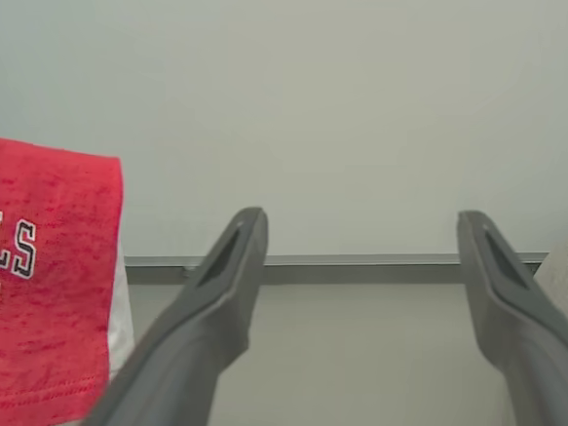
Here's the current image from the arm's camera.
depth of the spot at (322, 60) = 55.8 cm
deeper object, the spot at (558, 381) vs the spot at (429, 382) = The spot at (429, 382)
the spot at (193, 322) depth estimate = 8.3 cm
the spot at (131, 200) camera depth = 74.0 cm
